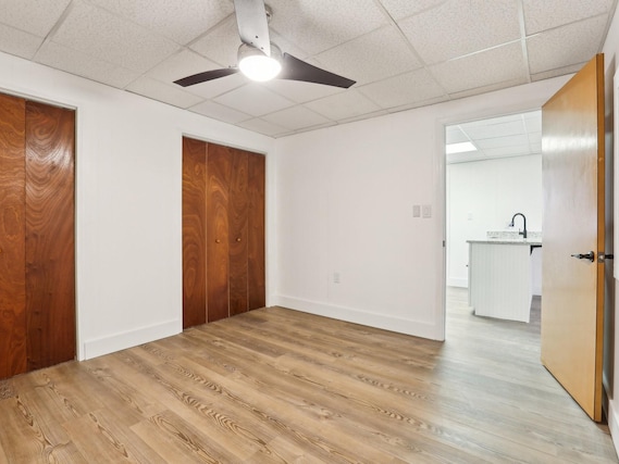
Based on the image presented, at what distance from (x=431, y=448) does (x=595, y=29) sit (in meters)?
2.60

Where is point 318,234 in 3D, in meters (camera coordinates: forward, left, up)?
(4.07, -0.11, -0.03)

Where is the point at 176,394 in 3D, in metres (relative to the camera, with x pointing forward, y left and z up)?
(2.09, 0.88, -1.08)

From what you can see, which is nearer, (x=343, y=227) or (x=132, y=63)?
(x=132, y=63)

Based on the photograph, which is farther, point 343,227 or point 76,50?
point 343,227

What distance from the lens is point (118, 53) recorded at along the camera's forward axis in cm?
224

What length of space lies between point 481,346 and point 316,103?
2824 millimetres

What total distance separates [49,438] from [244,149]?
10.6 feet

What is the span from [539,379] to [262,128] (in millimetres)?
3716

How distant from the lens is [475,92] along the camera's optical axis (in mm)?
2880

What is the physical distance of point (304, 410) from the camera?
76.0 inches

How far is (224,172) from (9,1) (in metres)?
2.24

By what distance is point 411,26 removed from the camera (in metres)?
1.92

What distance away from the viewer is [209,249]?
3.68 meters

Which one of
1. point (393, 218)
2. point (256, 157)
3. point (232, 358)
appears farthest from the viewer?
point (256, 157)

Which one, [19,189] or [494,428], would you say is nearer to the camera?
[494,428]

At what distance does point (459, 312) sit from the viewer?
13.4ft

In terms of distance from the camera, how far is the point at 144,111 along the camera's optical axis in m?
3.02

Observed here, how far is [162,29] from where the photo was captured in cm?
198

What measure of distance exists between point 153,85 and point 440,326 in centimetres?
347

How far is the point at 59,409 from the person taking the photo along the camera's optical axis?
193 cm

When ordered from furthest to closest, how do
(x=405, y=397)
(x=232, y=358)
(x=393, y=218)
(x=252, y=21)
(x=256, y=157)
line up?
1. (x=256, y=157)
2. (x=393, y=218)
3. (x=232, y=358)
4. (x=405, y=397)
5. (x=252, y=21)

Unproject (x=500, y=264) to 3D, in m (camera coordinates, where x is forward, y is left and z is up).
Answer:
(3.75, -2.29, -0.39)
